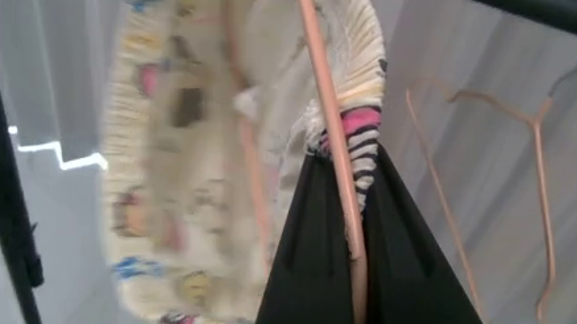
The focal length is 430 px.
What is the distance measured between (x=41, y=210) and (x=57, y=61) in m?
0.470

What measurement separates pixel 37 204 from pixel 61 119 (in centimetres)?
29.1

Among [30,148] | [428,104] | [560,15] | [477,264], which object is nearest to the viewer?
[560,15]

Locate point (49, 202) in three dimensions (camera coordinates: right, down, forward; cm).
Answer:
(-76.8, 12.9, 140.4)

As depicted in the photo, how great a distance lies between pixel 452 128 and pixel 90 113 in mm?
1110

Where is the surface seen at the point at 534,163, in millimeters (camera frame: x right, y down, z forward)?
(593, 5, 1003)

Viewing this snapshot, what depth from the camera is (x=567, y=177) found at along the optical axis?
995 millimetres

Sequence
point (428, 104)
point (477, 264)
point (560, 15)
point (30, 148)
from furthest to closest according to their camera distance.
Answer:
1. point (30, 148)
2. point (477, 264)
3. point (428, 104)
4. point (560, 15)

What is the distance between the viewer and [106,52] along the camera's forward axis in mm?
1220

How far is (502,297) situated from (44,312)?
51.13 inches

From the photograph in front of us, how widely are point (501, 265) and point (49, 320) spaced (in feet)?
4.094

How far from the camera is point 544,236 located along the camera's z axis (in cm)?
109.3

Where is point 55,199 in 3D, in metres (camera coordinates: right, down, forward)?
(-0.753, 0.121, 1.415)

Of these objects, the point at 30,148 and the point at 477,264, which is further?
the point at 30,148

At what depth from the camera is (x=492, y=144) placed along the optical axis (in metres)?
1.004

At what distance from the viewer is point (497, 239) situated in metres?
1.163

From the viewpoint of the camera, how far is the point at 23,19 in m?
1.259

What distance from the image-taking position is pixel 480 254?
3.979 feet

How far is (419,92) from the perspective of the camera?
997 millimetres

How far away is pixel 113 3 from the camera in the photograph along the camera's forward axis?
3.674ft

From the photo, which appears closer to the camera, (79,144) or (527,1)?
(527,1)

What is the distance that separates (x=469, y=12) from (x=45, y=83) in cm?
127.4
